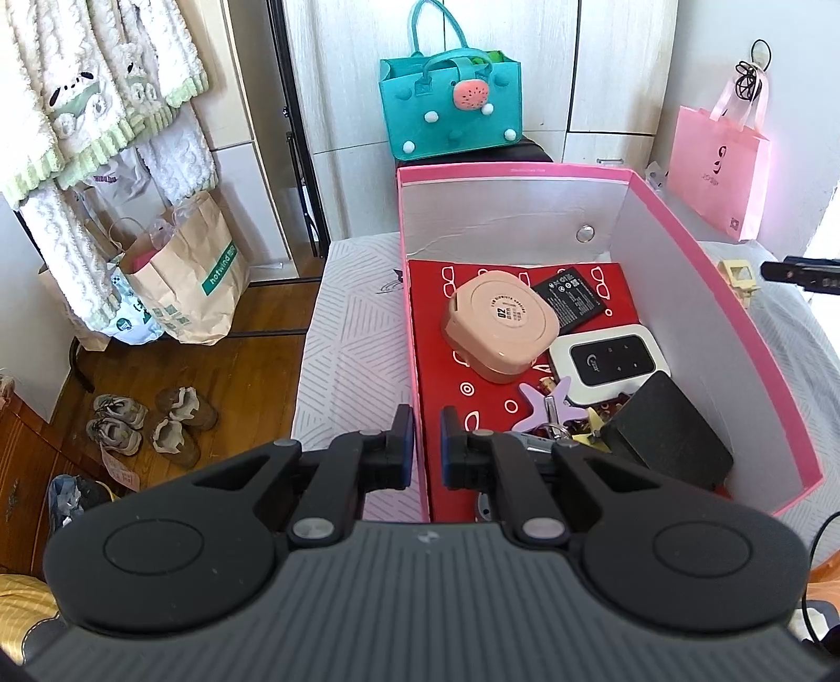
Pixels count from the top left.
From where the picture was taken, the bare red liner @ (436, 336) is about 27.5 cm away.
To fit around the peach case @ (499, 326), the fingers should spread 7.2 cm.
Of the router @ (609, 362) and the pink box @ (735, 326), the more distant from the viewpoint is the router.
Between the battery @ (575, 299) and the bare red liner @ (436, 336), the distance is 12.5 cm.
